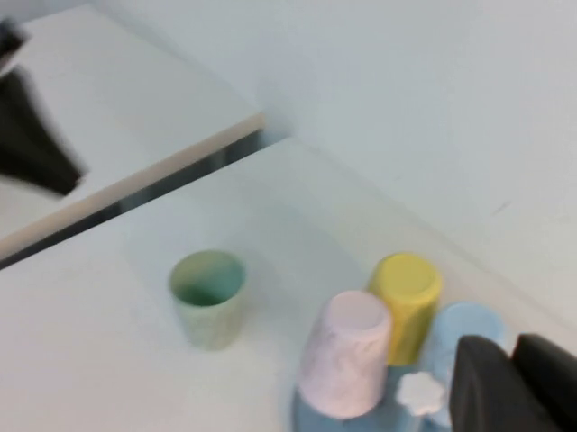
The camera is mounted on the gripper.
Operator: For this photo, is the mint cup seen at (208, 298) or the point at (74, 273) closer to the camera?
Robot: The mint cup seen at (208, 298) is closest.
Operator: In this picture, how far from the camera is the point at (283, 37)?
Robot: Depth: 79.1 centimeters.
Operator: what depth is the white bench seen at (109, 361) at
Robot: 58.7 centimeters from the camera.
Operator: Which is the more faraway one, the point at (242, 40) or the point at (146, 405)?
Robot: The point at (242, 40) is more distant.
